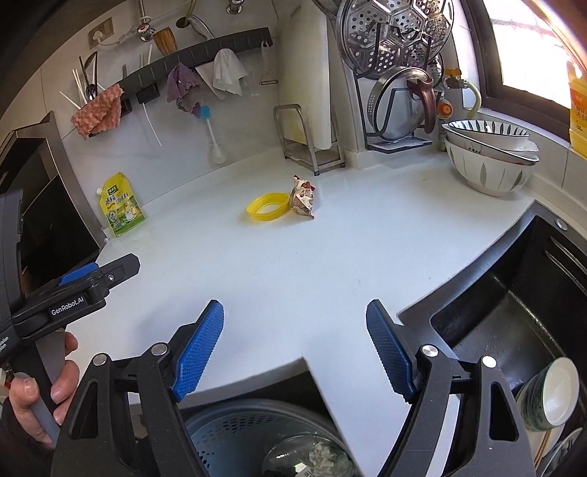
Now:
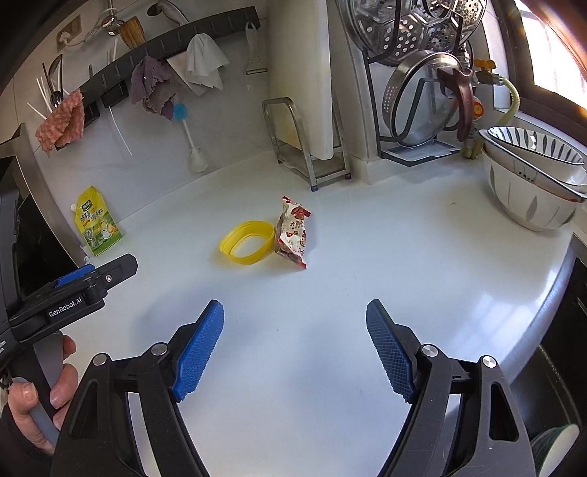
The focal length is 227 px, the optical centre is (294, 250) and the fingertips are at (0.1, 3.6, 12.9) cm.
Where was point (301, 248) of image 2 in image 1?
[310, 205]
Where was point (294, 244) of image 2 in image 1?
[305, 201]
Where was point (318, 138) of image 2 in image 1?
[320, 133]
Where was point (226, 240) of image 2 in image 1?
[251, 205]
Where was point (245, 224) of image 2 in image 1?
[264, 196]
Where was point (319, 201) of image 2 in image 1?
[320, 184]
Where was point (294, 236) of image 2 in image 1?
[305, 196]
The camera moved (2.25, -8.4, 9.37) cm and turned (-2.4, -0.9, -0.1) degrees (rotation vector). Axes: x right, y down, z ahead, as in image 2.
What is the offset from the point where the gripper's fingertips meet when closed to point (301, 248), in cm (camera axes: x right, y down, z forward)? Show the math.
Match in image 1: (310, 205)
Lens distortion: small
Corrected for the turn = (310, 205) rotated by (2.4, 0.9, 0.1) degrees = (314, 195)
Parallax in y = 195 - 248 = -53 px
Pixels from centre = 195 - 250 = -55 px
Depth = (focal length * move down - pixels from centre * move ahead) / parallax = (227 * (-8.4) - (-55) * 9.37) / (-53) = (-1906.8 - (-515.35)) / (-53) = -1391.45 / (-53) = 26.3 cm
Right of the camera = (x - centre x) * depth / focal length = (301 - 294) * 26.3 / 227 = 0.8 cm
Down from the camera = (y - centre y) * depth / focal length = (248 - 250) * 26.3 / 227 = -0.2 cm
Offset = (right, down, depth) - fingertips = (0.8, -0.2, 26.3) - (0.1, 3.6, 12.9) = (0.7, -3.8, 13.4) cm
Between the fingers? no
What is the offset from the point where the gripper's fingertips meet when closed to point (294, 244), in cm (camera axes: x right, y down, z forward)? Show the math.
Match in image 1: (305, 201)
Lens distortion: small
Corrected for the turn = (305, 201) rotated by (2.4, 0.9, 0.1) degrees = (309, 191)
Parallax in y = 191 - 244 = -53 px
Pixels from centre = 191 - 250 = -59 px
Depth = (focal length * move down - pixels from centre * move ahead) / parallax = (227 * (-8.4) - (-59) * 9.37) / (-53) = (-1906.8 - (-552.83)) / (-53) = -1353.97 / (-53) = 25.5 cm
Right of the camera = (x - centre x) * depth / focal length = (294 - 294) * 25.5 / 227 = 0.0 cm
Down from the camera = (y - centre y) * depth / focal length = (244 - 250) * 25.5 / 227 = -0.7 cm
Offset = (right, down, depth) - fingertips = (0.0, -0.7, 25.5) - (0.1, 3.6, 12.9) = (-0.1, -4.3, 12.6) cm
Between the fingers? no
